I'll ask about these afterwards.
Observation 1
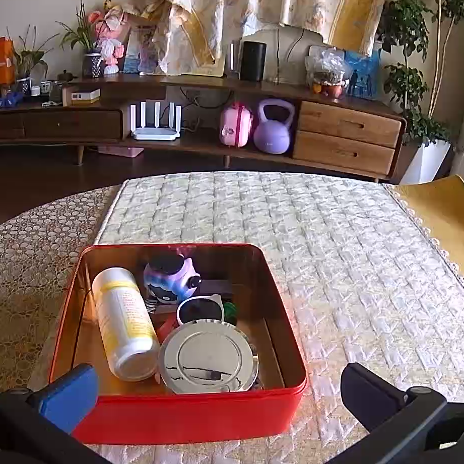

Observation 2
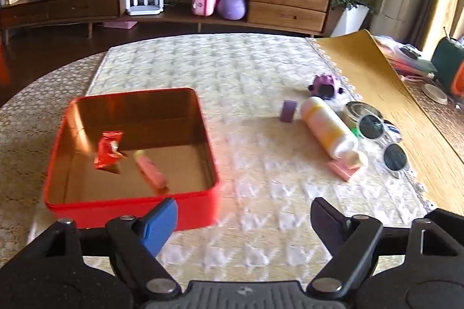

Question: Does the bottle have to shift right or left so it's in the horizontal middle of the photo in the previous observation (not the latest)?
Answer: Right.

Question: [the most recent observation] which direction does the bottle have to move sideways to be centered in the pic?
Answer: Left.

